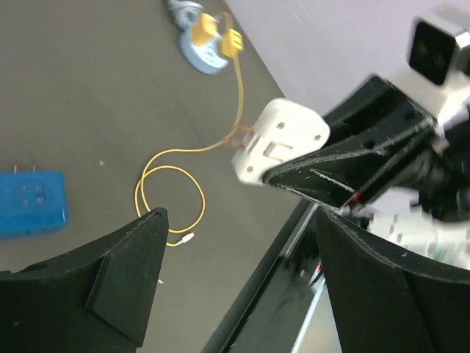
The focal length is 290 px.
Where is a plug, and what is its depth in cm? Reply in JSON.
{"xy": [232, 42], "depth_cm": 56.5}
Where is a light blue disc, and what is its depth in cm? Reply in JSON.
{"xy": [197, 57], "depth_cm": 55.7}
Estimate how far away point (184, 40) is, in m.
0.553
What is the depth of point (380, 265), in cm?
7.8
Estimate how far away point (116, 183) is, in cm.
40.3
